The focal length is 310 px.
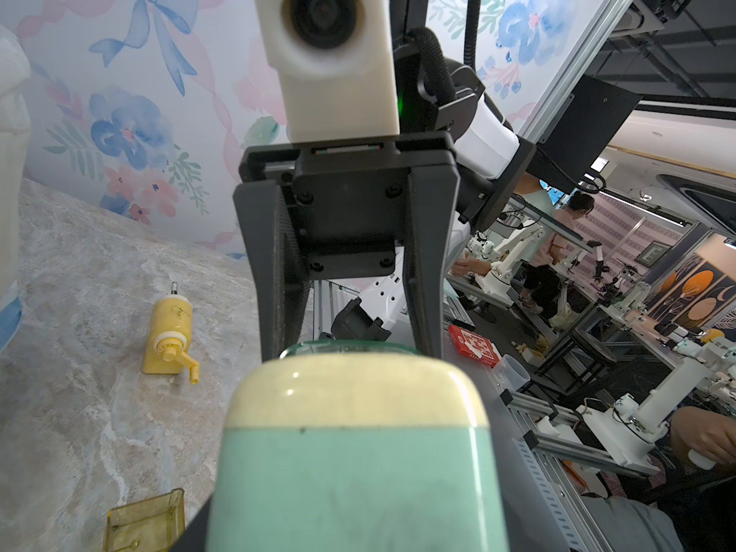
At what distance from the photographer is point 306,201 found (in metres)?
0.15

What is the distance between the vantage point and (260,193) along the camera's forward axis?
0.427ft

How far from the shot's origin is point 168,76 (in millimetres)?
551

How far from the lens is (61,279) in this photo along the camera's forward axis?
1.417 feet

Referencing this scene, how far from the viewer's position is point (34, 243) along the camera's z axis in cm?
45.5

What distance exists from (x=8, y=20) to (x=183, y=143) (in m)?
0.29

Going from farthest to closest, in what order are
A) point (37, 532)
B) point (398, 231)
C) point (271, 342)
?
1. point (37, 532)
2. point (398, 231)
3. point (271, 342)

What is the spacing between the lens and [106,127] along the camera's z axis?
577mm

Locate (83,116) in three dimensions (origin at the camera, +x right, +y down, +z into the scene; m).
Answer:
(-0.536, -0.282, 0.563)

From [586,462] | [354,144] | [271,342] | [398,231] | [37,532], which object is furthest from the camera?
[586,462]

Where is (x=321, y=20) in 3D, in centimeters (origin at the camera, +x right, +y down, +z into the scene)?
(-1.3, -6.7, 8.7)

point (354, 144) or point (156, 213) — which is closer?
point (354, 144)

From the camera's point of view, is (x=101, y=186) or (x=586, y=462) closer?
(x=101, y=186)

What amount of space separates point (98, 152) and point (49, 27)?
18.6 centimetres

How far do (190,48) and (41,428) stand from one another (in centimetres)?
57.0

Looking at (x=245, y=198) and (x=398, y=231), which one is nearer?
(x=245, y=198)

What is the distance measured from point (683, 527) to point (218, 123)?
151.9 centimetres

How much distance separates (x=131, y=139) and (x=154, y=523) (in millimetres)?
623

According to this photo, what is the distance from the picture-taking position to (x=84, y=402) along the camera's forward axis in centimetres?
33.3

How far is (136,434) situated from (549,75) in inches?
34.28

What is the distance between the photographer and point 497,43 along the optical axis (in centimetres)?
58.9

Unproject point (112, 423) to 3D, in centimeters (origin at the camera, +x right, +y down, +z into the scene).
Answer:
(-28.7, 15.4, 33.2)

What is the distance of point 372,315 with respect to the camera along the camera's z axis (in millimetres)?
469
